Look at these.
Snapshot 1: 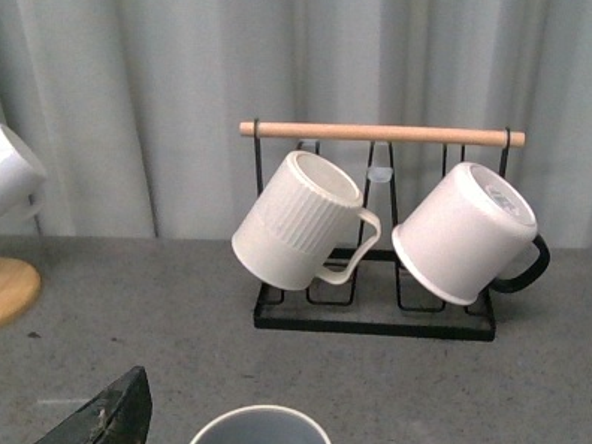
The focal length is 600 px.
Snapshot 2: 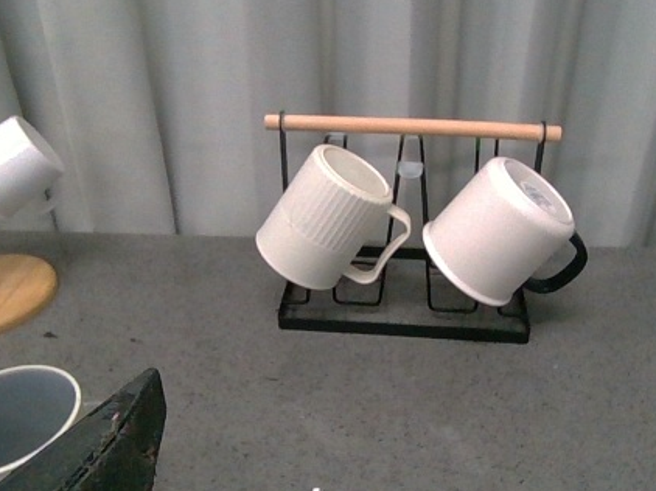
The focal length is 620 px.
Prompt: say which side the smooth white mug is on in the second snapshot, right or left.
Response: right

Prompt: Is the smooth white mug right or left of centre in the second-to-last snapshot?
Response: right

